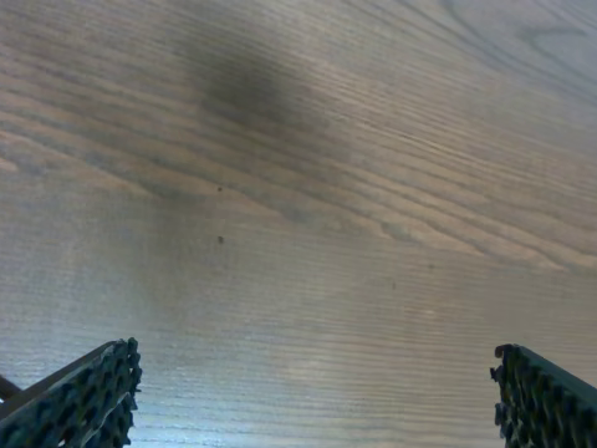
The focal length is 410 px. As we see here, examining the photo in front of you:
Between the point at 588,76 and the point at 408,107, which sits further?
the point at 588,76

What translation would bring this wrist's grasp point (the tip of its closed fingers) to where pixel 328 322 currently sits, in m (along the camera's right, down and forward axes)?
(0.016, 0.036, 0.190)

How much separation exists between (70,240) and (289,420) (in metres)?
0.175

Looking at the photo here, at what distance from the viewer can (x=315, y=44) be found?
0.324 m

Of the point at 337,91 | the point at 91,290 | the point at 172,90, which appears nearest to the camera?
the point at 91,290

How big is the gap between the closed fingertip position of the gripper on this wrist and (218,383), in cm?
18.2

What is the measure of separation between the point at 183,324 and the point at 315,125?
0.171 m

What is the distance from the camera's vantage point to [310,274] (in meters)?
0.287

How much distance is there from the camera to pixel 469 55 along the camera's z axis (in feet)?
1.239

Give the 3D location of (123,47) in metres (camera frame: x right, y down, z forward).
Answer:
(-0.115, -0.117, 0.275)

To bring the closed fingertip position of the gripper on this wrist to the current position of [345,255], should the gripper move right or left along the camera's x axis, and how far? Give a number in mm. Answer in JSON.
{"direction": "right", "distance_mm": 29}

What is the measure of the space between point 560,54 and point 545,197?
0.575 feet

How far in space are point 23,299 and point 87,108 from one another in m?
0.119

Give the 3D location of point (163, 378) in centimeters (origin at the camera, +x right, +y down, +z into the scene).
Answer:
(-8.0, 9.3, 24.7)

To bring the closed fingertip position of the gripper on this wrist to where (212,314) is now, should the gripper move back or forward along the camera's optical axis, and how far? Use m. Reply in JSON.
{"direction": "forward", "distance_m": 0.167}

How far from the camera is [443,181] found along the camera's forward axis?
0.341 metres

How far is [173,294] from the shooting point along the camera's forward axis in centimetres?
25.7

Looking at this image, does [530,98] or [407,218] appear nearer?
[407,218]

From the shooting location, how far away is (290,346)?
10.79 inches

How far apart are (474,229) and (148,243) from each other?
0.260 meters

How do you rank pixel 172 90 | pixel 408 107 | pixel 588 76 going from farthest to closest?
pixel 588 76, pixel 408 107, pixel 172 90

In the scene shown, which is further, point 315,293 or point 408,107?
point 408,107

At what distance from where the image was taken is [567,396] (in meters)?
0.067

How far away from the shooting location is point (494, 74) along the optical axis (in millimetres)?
385

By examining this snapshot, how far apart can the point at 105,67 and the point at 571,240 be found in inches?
16.78

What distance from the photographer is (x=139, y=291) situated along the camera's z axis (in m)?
0.252

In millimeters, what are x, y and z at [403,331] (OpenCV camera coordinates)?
(80, 82, 303)
